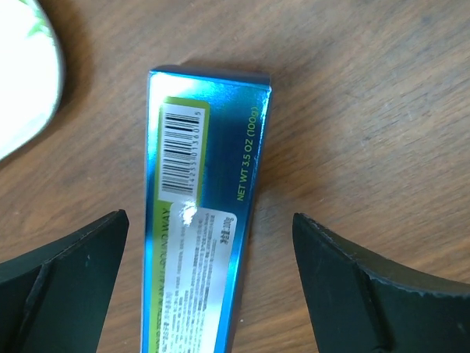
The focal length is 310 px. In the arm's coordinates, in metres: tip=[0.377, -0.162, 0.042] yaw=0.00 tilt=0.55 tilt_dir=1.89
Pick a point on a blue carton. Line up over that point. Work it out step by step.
Blue carton: pixel (207, 114)
Spot straight below the gripper: (208, 218)
Offset right in the image ≈ 0.003 m
Offset up in the image ≈ 0.053 m
Image right, in the arm's axes = (cos(yaw), sin(yaw)) = (cos(0.00), sin(0.00)) = (1.000, 0.000)
Image up, in the arm's axes = (-sin(yaw), cos(yaw)) = (0.000, 1.000)
Move = offset right · image right + offset up · image up = 0.003 · (1.000, 0.000) + 0.053 · (0.000, 1.000) = (0.003, 0.053) m
New position = tip + move = (0.377, -0.162) + (0.003, 0.053) = (0.380, -0.109) m
Length of the move = √(0.003² + 0.053²) = 0.053 m
Lined up before moving (within 0.02 m)? 0.053 ≥ 0.02, so no
